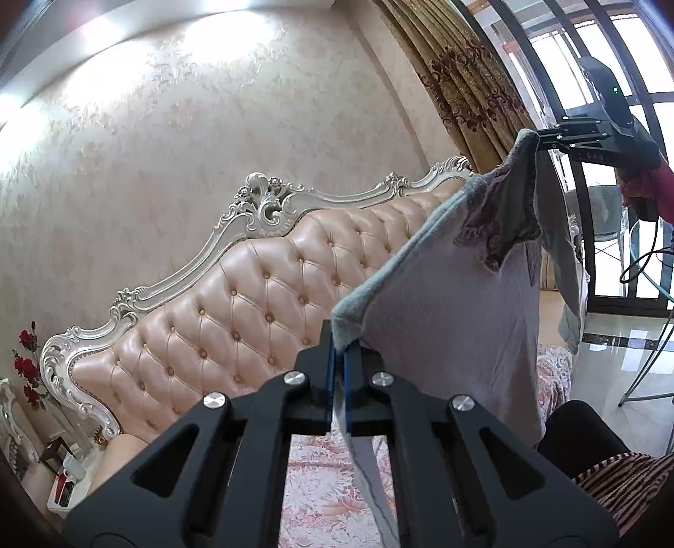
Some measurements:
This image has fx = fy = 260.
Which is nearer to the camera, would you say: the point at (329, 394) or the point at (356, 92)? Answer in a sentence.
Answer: That's the point at (329, 394).
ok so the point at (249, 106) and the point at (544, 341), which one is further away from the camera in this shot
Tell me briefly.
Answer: the point at (249, 106)
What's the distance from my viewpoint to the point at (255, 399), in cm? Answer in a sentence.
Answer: It's roughly 6.7 cm from the lens.
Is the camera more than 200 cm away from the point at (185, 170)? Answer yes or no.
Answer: No.
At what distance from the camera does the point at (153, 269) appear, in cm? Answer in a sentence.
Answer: The camera is 87.8 cm from the point at (153, 269).
